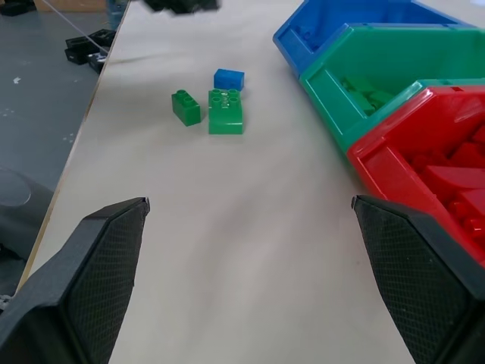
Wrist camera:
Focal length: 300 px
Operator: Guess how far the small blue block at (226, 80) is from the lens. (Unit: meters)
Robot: 0.325 m
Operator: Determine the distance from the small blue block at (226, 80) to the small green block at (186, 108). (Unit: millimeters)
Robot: 77 mm
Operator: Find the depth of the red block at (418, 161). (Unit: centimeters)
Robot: 20.0 cm
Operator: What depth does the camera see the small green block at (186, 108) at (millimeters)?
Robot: 270 mm
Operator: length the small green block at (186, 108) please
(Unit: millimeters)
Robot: 36 mm
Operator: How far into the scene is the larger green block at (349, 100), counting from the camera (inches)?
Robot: 9.5 in
